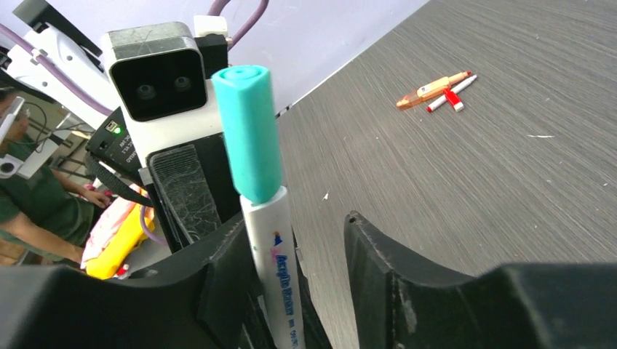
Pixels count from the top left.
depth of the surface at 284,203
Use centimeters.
It's about 8.3 cm away.
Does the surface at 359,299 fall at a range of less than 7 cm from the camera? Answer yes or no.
No
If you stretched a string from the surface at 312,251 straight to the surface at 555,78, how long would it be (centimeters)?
Close to 38.5 cm.
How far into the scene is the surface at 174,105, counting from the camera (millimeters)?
168 mm, roughly.
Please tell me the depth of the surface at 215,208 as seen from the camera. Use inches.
About 5.9 in.
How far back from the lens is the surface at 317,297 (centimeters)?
It's about 41.5 cm away.
